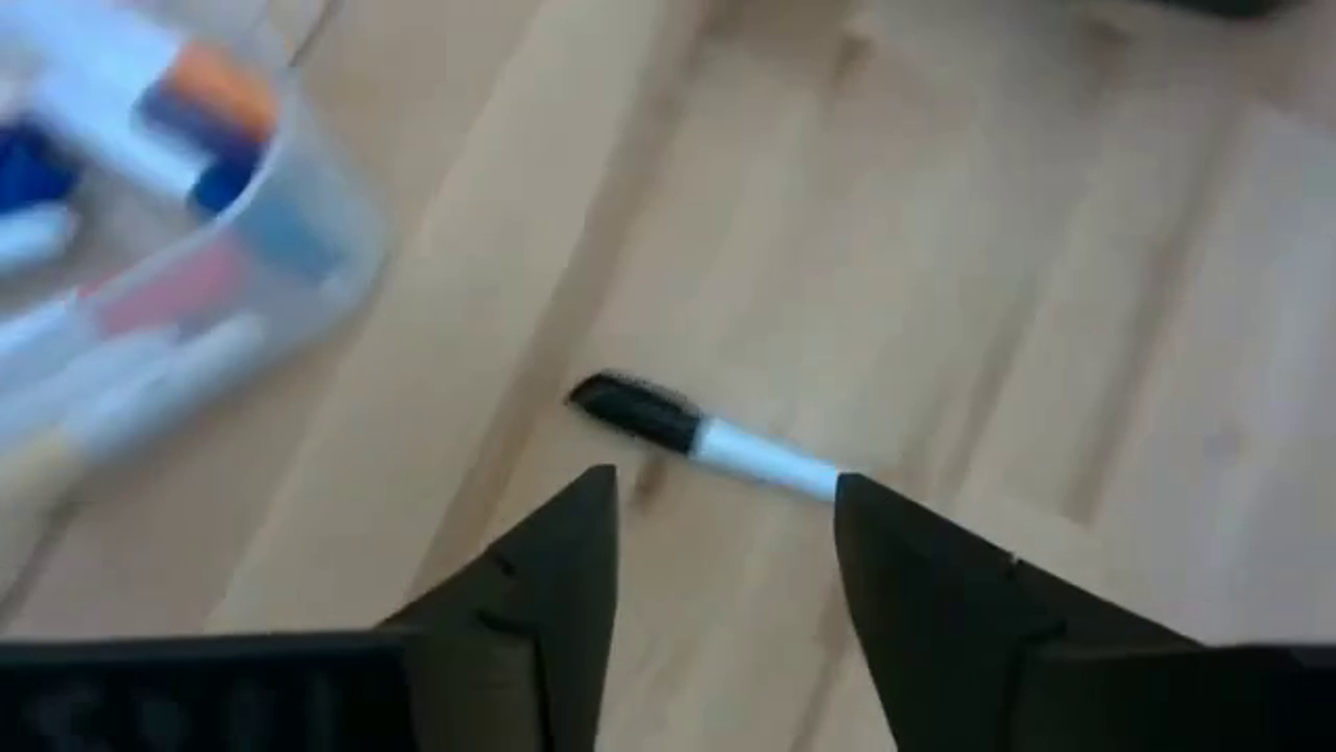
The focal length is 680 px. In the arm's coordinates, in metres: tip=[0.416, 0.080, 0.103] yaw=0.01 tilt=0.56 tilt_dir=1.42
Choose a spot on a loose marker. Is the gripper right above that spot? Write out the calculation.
Loose marker: at (702, 435)
Going straight down, the gripper lands at: (682, 508)
Gap right in the image ≈ 0.005 m
Gap up in the image ≈ 0.020 m
Image right, in the arm's axes = (cos(yaw), sin(yaw)) = (cos(0.01), sin(0.01)) = (1.000, 0.010)
Image up, in the arm's axes = (-sin(yaw), cos(yaw)) = (-0.010, 1.000)
Move = gap right × image right + gap up × image up = 0.005 × (1.000, 0.010) + 0.020 × (-0.010, 1.000) = (0.005, 0.020) m
Target = tip + move = (0.416, 0.080) + (0.005, 0.020) = (0.421, 0.100) m
Distance to move = √(0.005² + 0.020²) = 0.021 m
Lined up (within 0.02 m)? 0.021 ≥ 0.02, so no
